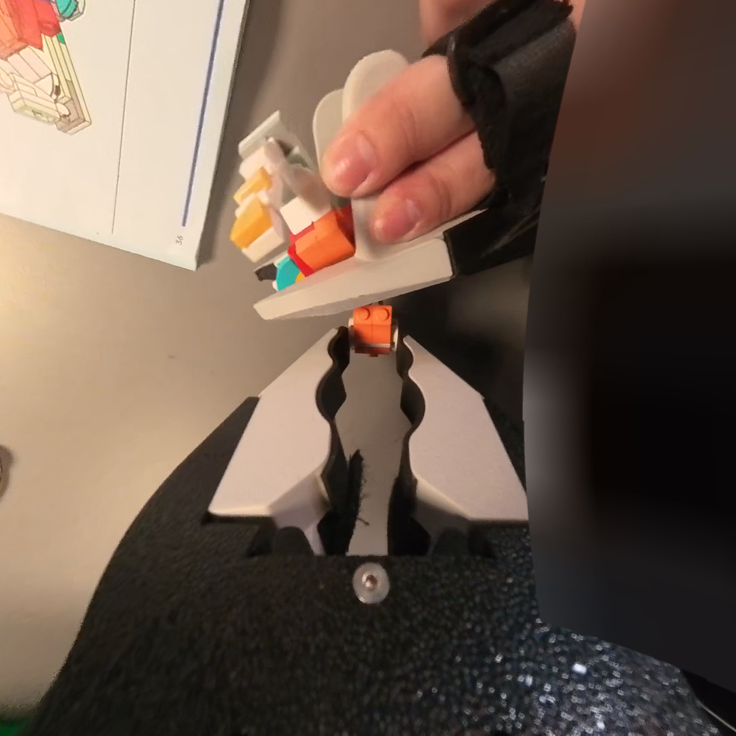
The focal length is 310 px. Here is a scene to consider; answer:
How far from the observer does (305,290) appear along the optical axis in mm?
97

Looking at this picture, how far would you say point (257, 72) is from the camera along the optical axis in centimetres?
12.9

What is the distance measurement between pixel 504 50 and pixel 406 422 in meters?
0.182

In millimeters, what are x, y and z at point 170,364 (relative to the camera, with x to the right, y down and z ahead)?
(-97, -2, 151)

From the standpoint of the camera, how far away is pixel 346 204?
0.343ft

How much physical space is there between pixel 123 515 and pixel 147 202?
15.6cm

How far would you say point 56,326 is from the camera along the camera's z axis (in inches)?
5.15

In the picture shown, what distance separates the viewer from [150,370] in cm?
14.9

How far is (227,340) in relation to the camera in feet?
0.515

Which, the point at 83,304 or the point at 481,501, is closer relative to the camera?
the point at 481,501

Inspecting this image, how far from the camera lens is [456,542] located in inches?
2.29

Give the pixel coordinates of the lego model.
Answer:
[294,223]

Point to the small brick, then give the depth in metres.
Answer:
(373, 329), 0.129 metres

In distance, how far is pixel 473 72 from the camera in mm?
69

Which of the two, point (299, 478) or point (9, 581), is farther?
point (9, 581)

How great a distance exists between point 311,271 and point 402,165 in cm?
4.3

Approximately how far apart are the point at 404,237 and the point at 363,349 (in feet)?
0.172

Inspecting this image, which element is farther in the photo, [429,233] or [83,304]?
[83,304]

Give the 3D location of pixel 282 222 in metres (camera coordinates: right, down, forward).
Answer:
(-0.029, -0.050, 0.105)
